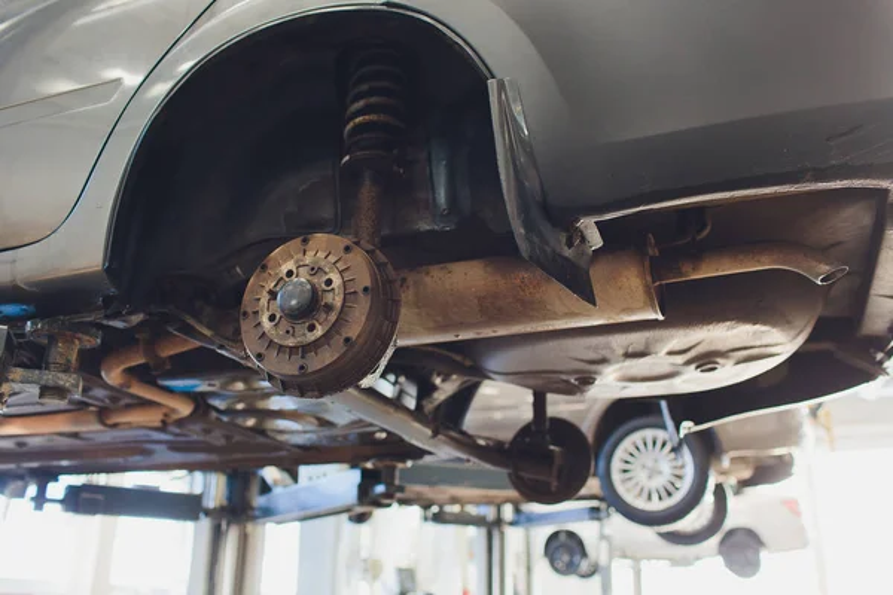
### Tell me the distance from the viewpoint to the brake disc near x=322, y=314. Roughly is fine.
The camera is 185 cm from the brake disc near x=322, y=314.

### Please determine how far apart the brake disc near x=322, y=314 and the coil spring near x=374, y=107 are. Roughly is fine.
roughly 40 cm

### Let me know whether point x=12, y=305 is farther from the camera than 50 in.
Yes

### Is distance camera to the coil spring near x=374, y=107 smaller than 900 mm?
No

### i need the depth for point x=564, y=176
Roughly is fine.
It's 183 cm away.

